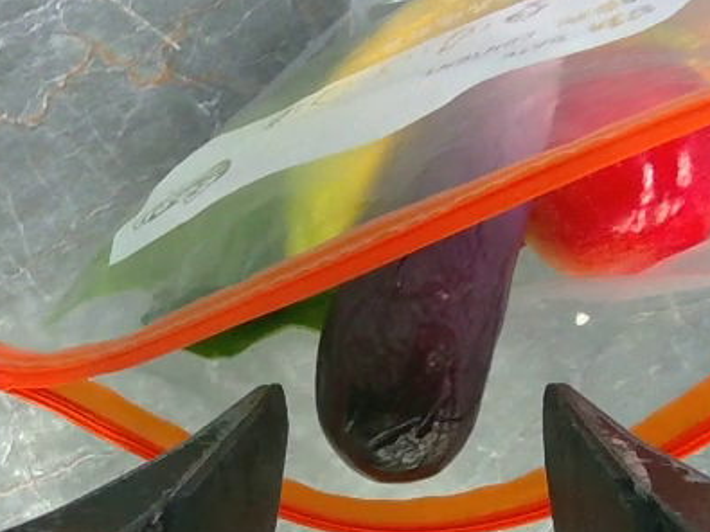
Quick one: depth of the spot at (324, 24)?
about 30.0 cm
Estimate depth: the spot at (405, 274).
about 16.0 cm
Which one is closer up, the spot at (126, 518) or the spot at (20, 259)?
the spot at (126, 518)
